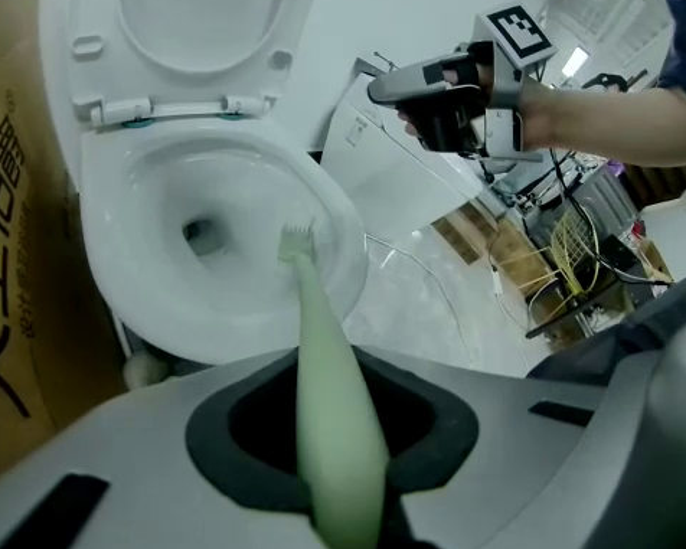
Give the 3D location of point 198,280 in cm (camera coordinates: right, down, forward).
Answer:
(-23.2, 1.5, 30.9)

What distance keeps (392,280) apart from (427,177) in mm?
418

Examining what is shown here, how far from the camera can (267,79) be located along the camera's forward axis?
0.279m

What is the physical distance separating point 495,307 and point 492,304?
0.030 metres

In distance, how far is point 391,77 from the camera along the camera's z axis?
15.7 centimetres

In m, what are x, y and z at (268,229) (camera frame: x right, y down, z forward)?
(-0.141, -0.084, 0.392)

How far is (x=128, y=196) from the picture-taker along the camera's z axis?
0.672 ft

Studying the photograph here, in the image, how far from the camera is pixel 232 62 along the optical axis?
0.211 meters

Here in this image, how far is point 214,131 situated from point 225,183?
109mm

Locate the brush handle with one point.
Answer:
(330, 408)

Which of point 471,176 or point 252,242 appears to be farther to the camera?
point 471,176

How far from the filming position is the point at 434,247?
3.846ft

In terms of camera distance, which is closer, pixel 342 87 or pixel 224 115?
pixel 224 115

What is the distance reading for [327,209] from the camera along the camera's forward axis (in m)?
0.336

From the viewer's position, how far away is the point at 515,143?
15.9 centimetres

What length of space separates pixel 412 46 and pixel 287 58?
83.3 centimetres

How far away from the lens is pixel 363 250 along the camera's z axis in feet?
0.987

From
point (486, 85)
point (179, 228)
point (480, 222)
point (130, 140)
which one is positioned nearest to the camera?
point (486, 85)
